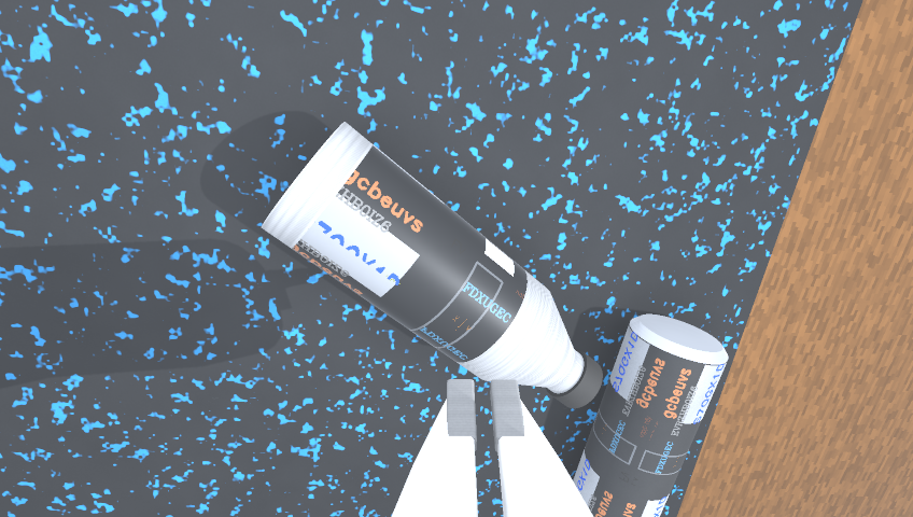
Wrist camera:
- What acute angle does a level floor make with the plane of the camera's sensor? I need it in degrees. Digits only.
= 20
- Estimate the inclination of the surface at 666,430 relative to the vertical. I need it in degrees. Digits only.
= 75
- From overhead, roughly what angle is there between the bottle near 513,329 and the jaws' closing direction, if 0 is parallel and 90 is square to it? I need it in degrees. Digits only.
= 40
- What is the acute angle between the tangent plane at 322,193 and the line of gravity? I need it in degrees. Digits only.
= 81
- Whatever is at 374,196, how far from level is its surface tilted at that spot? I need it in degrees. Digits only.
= 32
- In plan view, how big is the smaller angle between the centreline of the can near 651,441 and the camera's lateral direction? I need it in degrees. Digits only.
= 77
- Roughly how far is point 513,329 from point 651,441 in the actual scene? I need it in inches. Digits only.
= 4.5
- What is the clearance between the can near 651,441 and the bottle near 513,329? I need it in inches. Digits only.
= 0.7
